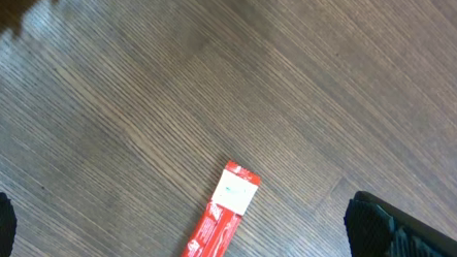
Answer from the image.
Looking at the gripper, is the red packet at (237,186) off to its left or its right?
Right
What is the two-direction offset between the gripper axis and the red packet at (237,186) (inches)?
Right 1.7 inches / down 4.2 inches
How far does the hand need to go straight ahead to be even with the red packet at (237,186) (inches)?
5.1 inches
